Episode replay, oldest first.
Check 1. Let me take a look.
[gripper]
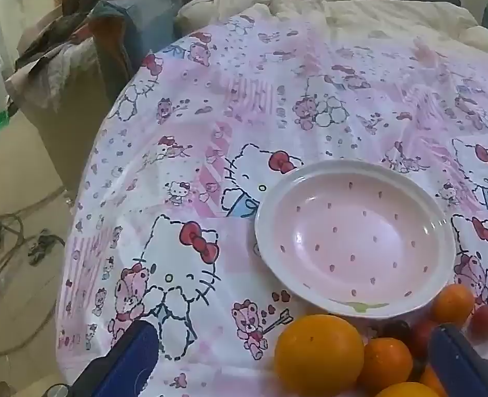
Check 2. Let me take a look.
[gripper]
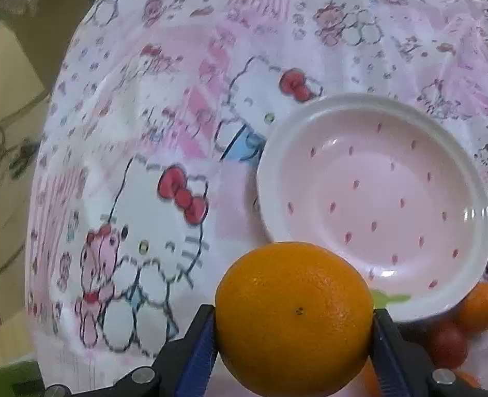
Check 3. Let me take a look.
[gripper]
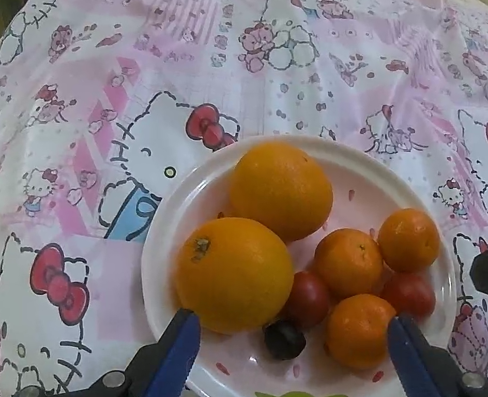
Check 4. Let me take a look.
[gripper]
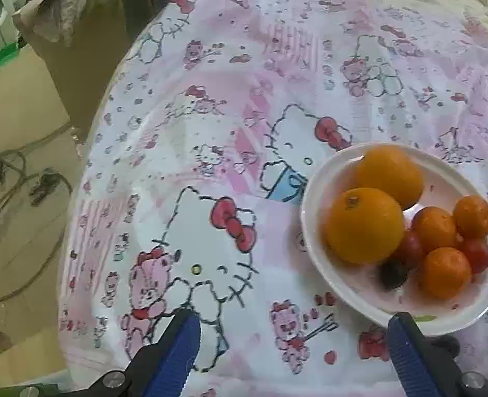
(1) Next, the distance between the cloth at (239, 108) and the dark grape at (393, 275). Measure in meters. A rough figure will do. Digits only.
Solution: 0.22
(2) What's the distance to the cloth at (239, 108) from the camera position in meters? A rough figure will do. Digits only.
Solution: 0.32
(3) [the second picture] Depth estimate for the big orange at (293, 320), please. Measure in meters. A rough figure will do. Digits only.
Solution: 0.09
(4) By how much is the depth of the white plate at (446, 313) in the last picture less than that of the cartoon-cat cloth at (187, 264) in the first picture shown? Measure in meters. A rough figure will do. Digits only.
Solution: 0.07
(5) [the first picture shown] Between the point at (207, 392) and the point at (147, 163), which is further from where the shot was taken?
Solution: point at (147, 163)
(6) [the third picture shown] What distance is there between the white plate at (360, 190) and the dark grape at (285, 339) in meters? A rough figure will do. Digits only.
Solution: 0.13
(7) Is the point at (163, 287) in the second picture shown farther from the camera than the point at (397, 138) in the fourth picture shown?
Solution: no
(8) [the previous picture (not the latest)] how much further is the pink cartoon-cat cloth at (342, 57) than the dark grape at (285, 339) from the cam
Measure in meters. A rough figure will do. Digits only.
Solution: 0.17
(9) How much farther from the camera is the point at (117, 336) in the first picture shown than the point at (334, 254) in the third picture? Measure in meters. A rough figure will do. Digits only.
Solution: 0.05
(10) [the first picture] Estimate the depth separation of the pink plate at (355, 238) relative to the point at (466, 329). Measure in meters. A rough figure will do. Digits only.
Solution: 0.10
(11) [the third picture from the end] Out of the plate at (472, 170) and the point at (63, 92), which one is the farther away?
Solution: point at (63, 92)
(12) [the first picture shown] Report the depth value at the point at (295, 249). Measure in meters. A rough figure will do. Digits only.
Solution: 0.30
